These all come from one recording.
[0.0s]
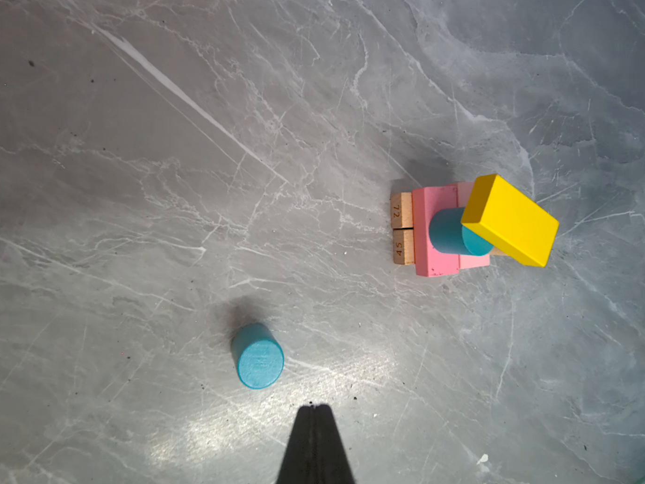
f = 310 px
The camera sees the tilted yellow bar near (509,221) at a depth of 18.9 cm.
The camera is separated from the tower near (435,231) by 21.9 cm.
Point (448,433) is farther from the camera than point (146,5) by 9.1 cm.
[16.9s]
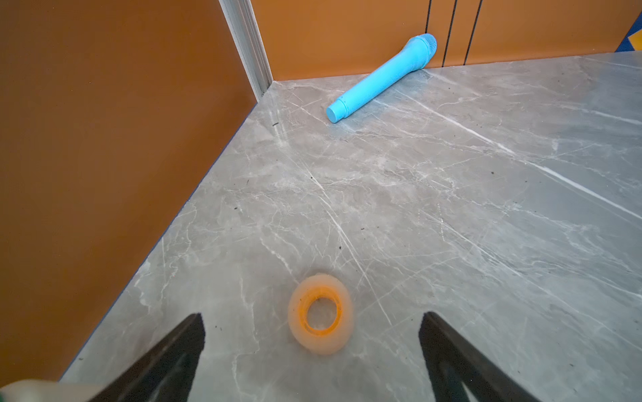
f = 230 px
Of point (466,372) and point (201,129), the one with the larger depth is point (201,129).
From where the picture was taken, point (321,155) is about 31.5 cm away.
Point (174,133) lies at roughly 30.9 cm from the camera.
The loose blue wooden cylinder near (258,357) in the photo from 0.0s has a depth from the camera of 18.3 cm.
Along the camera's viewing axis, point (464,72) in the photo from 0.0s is 27.0 cm out.
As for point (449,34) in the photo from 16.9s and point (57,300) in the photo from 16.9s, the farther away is point (449,34) in the photo from 16.9s.
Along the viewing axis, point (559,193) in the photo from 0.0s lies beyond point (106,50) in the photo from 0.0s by 13.9 cm.
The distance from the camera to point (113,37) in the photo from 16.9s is 24.5 cm.
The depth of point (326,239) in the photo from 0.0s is 22.9 cm.
